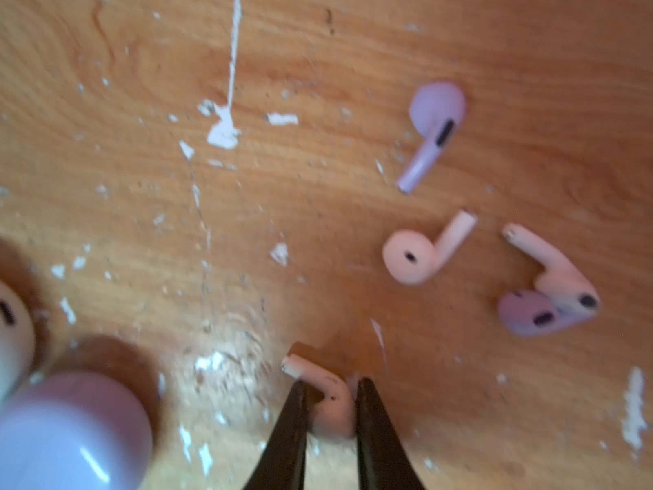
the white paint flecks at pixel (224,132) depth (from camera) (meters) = 0.095
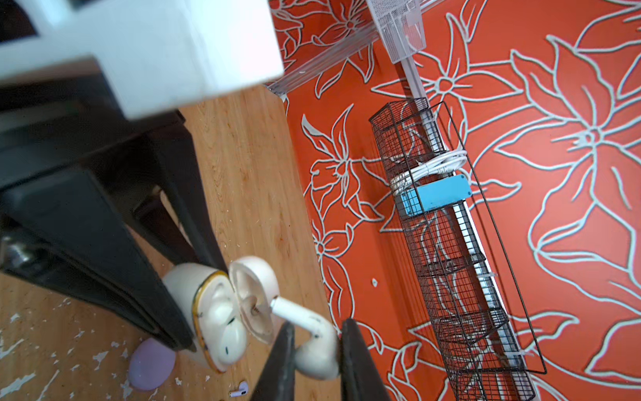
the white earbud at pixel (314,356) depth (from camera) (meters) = 0.091
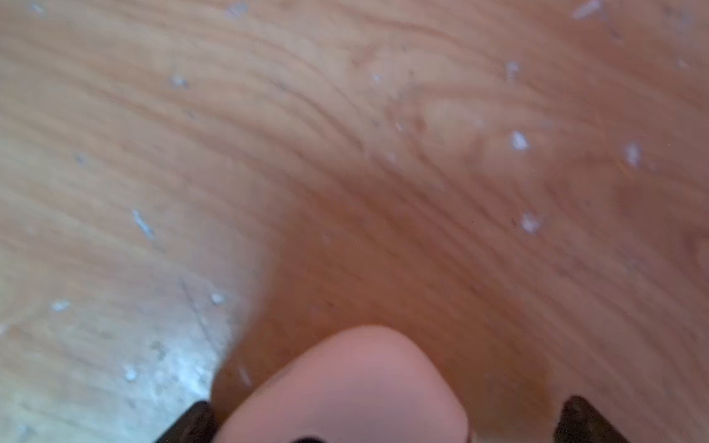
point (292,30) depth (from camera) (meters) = 0.091
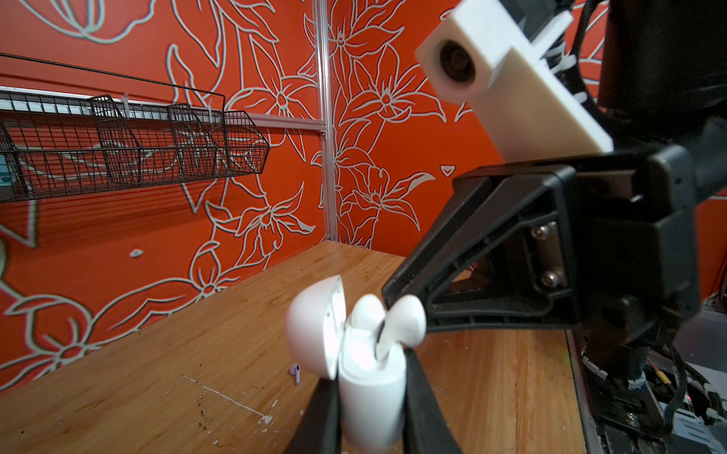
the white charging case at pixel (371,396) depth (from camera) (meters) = 0.068
